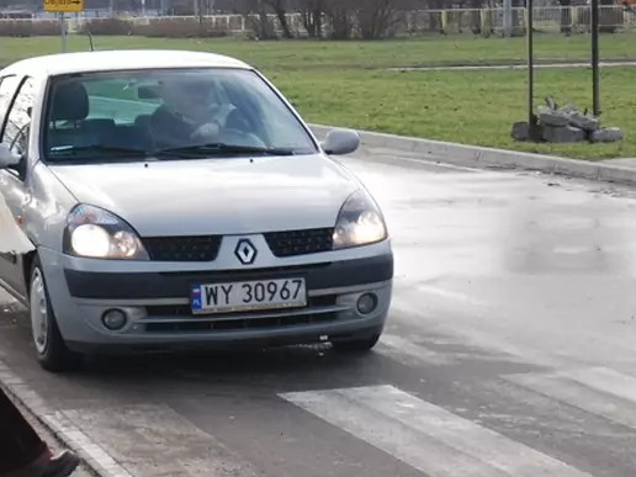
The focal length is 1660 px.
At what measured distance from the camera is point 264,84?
383 inches

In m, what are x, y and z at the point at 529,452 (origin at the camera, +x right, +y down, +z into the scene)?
(0.83, 0.84, 6.61)

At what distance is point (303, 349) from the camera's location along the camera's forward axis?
887 cm

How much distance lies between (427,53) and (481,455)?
51.0 meters

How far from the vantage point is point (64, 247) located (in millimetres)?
8041

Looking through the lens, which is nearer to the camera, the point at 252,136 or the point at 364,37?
the point at 252,136

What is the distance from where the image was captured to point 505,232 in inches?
524

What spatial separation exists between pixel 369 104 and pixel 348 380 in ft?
71.2

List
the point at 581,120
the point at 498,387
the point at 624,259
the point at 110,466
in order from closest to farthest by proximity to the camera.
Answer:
the point at 110,466
the point at 498,387
the point at 624,259
the point at 581,120

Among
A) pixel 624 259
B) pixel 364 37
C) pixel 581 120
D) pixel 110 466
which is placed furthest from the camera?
pixel 364 37

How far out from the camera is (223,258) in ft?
25.7

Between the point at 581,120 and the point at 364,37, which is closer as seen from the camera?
the point at 581,120

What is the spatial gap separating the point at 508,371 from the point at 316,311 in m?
0.98

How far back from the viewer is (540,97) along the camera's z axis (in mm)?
30134

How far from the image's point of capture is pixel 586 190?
16407 millimetres

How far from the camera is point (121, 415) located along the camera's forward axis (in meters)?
7.41

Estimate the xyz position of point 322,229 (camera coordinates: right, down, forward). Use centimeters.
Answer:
(2, -4, 808)

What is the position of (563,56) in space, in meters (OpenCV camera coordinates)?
(7.70, -5.72, 52.34)

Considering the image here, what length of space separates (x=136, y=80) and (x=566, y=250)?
13.7 ft

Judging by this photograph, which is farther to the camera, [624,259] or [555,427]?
[624,259]

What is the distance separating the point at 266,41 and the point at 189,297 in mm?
70067

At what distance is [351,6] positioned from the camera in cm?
7605

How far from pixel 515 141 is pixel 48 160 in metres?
12.9
